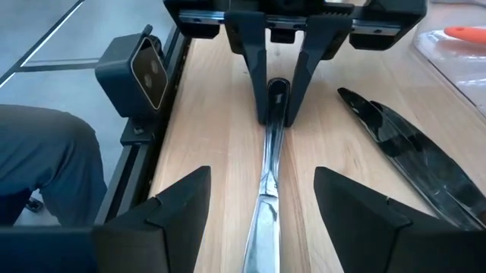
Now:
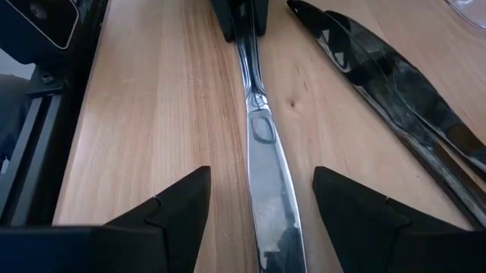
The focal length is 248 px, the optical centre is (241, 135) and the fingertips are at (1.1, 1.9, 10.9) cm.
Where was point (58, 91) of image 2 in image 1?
[145, 142]
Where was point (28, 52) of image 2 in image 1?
[130, 108]
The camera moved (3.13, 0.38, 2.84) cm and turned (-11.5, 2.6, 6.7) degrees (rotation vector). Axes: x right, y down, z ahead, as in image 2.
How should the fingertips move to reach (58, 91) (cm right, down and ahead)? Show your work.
Same point in image 1: (145, 142)
Lens distortion: small
Without the rotation = (145, 142) rotated by (11.5, -2.6, -6.7) degrees = (129, 104)
Parallax in x = 129 - 58 = 71 px
Pixels from centre = 129 - 241 = -112 px
Depth = (focal length × move right - pixels from centre × move ahead) / parallax = (248 × 3.13 - (-112) × 2.84) / 71 = (776.24 - (-318.08)) / 71 = 1094.32 / 71 = 15.4 cm
Right of the camera ≈ -11.6 cm
Down from the camera ≈ -2.8 cm
Offset = (right, down, depth) - fingertips = (-11.6, -2.8, 15.4) - (1.1, 1.9, 10.9) = (-12.7, -4.7, 4.5) cm
Would the fingertips close on that exact spot? no
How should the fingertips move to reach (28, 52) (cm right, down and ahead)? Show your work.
Same point in image 1: (130, 108)
Lens distortion: small
Without the rotation = (130, 108) rotated by (11.5, -2.6, -6.7) degrees = (106, 70)
Parallax in x = 106 - 28 = 78 px
Pixels from centre = 106 - 241 = -135 px
Depth = (focal length × move right - pixels from centre × move ahead) / parallax = (248 × 3.13 - (-135) × 2.84) / 78 = (776.24 - (-383.4)) / 78 = 1159.64 / 78 = 14.9 cm
Right of the camera ≈ -13.0 cm
Down from the camera ≈ -5.0 cm
Offset = (right, down, depth) - fingertips = (-13.0, -5.0, 14.9) - (1.1, 1.9, 10.9) = (-14.1, -6.9, 4.0) cm
Would the fingertips close on that exact spot? no
